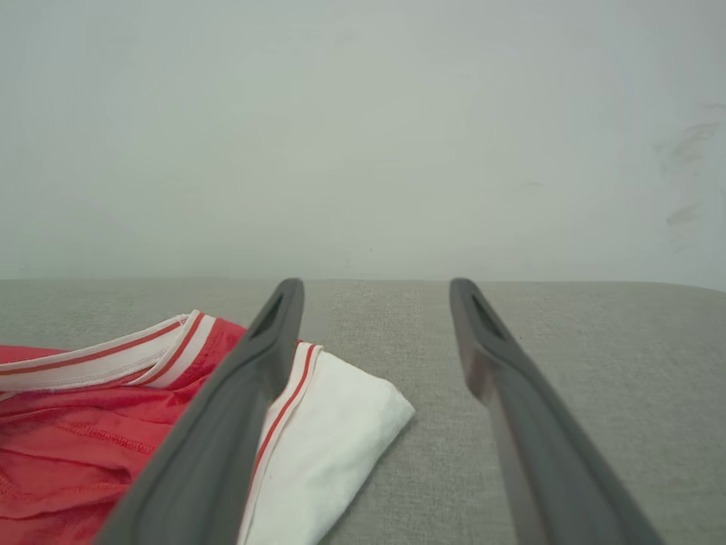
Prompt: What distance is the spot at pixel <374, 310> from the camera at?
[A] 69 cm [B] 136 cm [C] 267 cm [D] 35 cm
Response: D

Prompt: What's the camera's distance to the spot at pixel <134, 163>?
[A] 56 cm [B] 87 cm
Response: A

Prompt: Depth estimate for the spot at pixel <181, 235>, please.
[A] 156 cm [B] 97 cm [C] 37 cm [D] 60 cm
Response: D

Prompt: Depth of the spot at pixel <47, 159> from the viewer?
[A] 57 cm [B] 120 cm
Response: A

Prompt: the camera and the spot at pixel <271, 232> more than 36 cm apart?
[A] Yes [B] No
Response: A

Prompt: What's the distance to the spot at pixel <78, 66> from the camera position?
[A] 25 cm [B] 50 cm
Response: B

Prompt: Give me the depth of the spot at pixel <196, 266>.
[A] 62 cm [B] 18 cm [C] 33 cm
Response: A

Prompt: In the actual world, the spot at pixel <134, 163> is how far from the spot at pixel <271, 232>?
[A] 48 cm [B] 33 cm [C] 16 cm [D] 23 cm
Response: D

